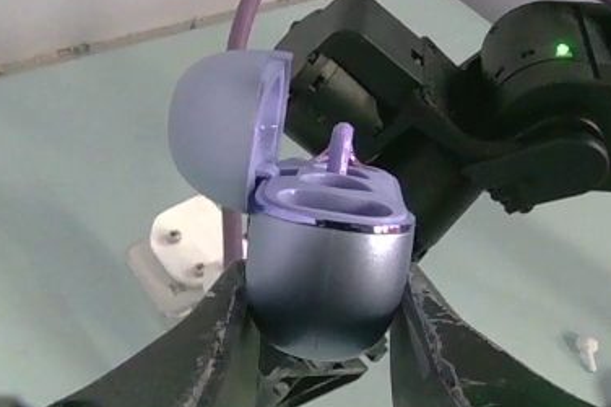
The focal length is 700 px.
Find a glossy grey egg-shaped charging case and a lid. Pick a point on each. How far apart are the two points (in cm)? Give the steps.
Glossy grey egg-shaped charging case: pixel (330, 220), depth ~ 10.6 cm
Lid: pixel (225, 126), depth ~ 11.0 cm
Offset in the image plane ~ 2.2 cm
Depth offset = 11.0 - 10.6 = 0.4 cm
Distance = sqrt(offset in the image plane**2 + depth offset**2) = sqrt(2.2**2 + 0.4**2) = 2.2 cm
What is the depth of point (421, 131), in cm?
31.4
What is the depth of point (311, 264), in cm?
10.7
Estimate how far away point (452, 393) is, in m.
0.081
